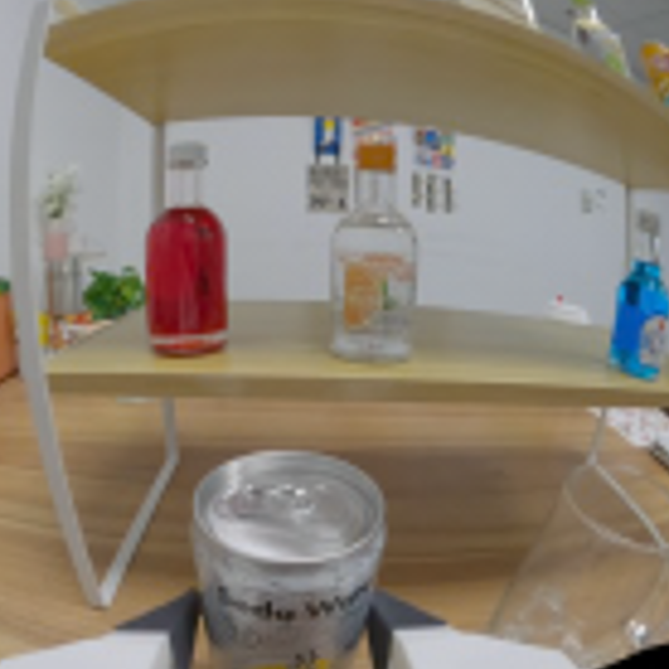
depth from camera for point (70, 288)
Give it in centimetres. 55.1 centimetres, roughly.
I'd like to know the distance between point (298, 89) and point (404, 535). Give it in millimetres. Just about 334 millimetres.
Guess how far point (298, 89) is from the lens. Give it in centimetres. I'd say 25.3 centimetres.
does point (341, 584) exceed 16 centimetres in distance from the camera No.
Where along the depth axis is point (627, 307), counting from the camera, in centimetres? Looks like 20.4 centimetres.
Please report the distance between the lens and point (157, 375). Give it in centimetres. Approximately 16.1 centimetres.
